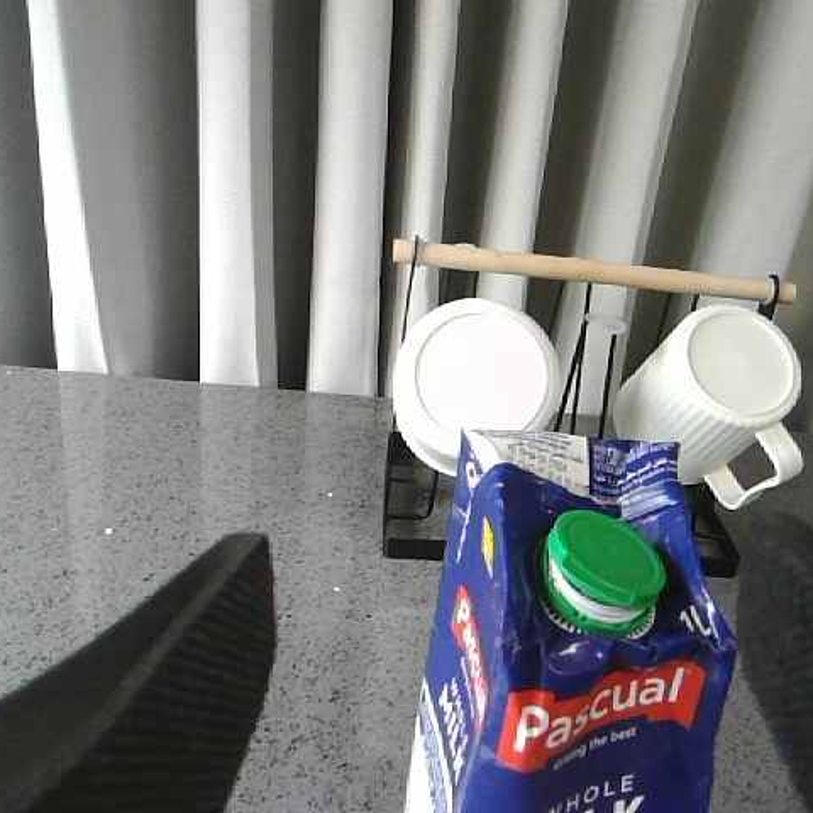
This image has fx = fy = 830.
How far do I shift left or right to line up with the cup seen at (715, 390)?
A) 4.3 inches to the right
B) 4.3 inches to the left
Answer: A)
Tell me how far into the scene the cup seen at (715, 390) sits, measured from the camera.
A) 9.0 inches
B) 17.7 inches
Answer: B)
